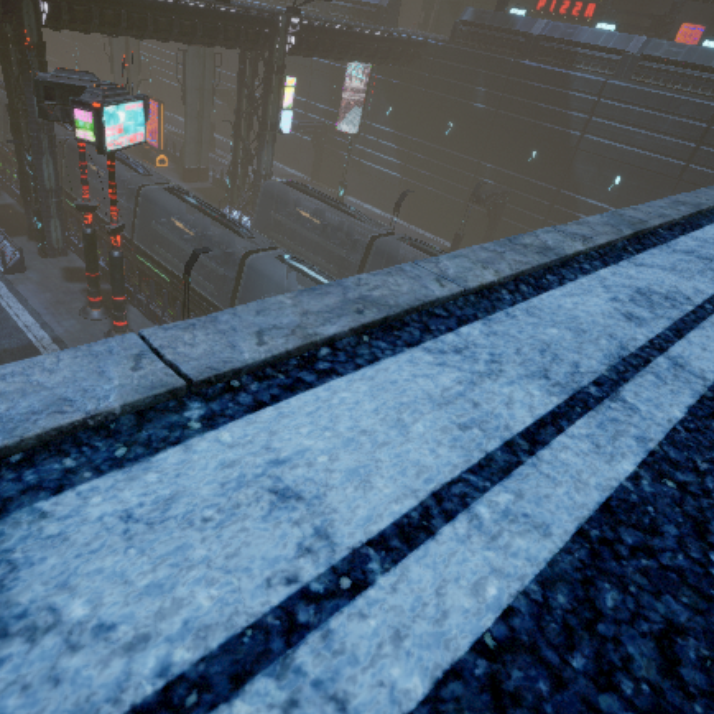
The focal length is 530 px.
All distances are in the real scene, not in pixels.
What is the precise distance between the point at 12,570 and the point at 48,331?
79.8ft

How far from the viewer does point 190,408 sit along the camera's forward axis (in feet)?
4.10

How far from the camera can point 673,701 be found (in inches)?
34.7

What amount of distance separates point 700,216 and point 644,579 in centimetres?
415

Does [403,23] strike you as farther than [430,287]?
Yes

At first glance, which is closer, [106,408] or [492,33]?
[106,408]

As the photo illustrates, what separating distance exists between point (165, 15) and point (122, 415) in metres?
31.3

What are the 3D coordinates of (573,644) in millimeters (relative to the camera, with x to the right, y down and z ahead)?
(374, 506, 926)

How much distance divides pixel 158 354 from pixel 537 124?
39394 mm

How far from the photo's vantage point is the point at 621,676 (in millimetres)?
895

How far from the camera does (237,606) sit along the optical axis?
2.71ft

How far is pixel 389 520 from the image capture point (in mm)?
1065

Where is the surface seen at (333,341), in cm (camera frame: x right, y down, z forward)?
(-8, -4, 164)

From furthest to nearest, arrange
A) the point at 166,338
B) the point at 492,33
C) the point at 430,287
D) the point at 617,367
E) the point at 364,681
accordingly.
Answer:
1. the point at 492,33
2. the point at 430,287
3. the point at 617,367
4. the point at 166,338
5. the point at 364,681

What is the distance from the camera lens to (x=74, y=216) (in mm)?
30126

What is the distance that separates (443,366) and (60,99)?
22.0 m

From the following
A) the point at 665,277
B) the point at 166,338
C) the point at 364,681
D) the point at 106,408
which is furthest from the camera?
the point at 665,277

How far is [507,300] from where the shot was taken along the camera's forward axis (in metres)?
2.27

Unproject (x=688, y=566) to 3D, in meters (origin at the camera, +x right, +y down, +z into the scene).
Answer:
(0.69, 0.45, 1.16)

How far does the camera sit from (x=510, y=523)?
1.14 metres

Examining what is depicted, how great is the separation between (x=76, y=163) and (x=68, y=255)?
6.01 m

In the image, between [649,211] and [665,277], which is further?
[649,211]

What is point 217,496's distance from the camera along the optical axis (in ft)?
3.33
